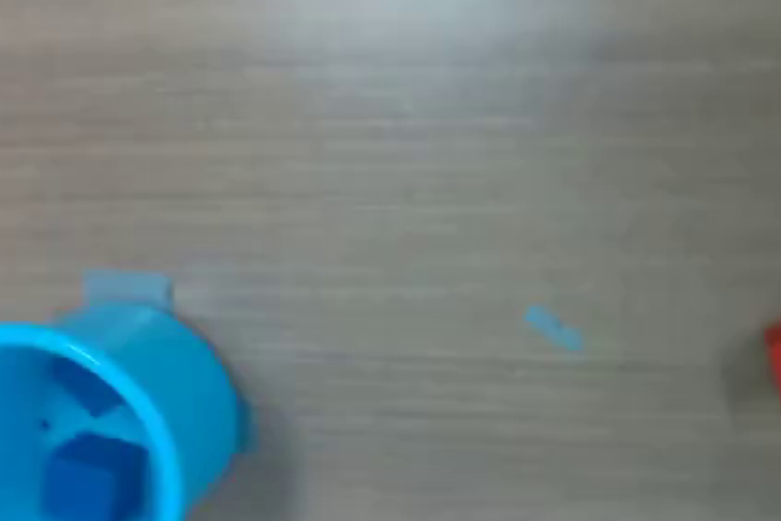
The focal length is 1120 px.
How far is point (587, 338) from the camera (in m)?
0.407
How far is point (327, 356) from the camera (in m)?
0.420
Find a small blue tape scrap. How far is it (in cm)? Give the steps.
Location: (538, 318)
Endpoints: (527, 310), (581, 348)
Apparent size = sqrt((581 - 527)^2 + (348 - 310)^2) = 66 px
Physical size: about 2.4 cm
Depth = focal length * physical size / apparent size = 1120 * 2.4 / 66 = 40.7 cm
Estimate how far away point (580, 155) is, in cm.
38.9
